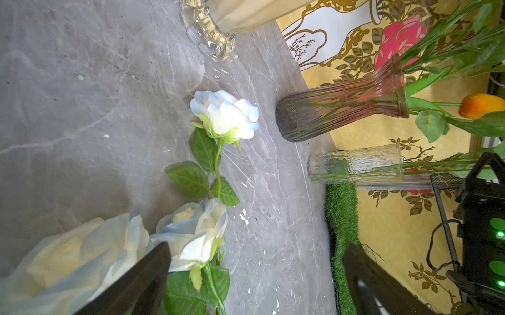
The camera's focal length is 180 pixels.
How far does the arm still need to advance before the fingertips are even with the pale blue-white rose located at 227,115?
13.9 centimeters

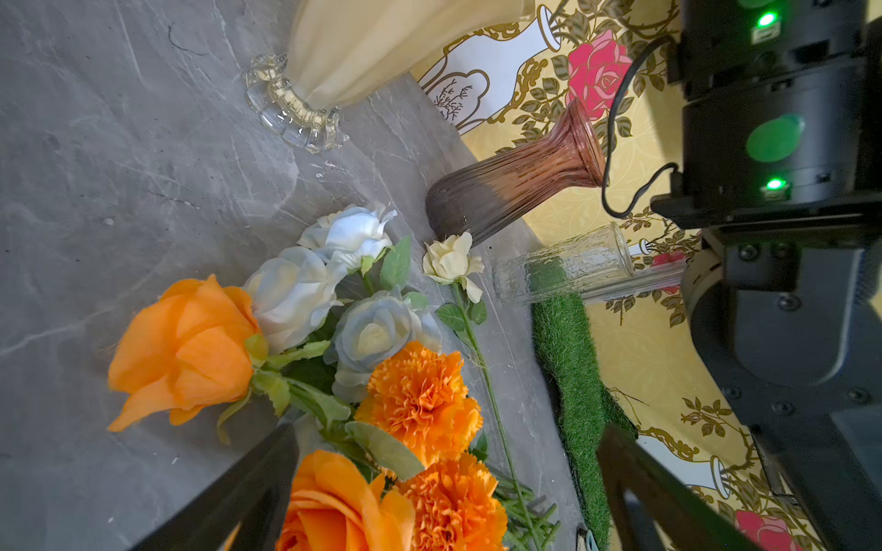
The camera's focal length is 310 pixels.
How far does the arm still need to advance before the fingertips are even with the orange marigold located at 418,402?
6.4 centimeters

